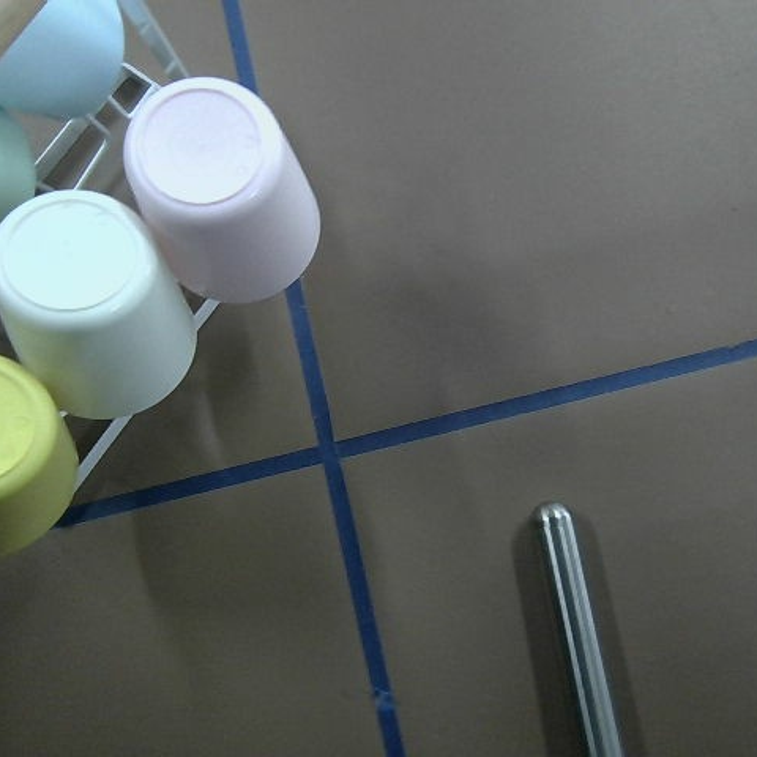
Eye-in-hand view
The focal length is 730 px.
The real-world length of the cup seen at column 224, row 196 comes to approximately 0.09 meters.
A grasp on the cup seen at column 224, row 196 requires a jaw opening of about 0.06 meters.
Of the cup seen at column 224, row 196 and the metal rod seen at column 554, row 519, the one with the larger depth is the metal rod.
A string stretched from the cup seen at column 224, row 196 to the metal rod seen at column 554, row 519 would measure 0.23 meters.
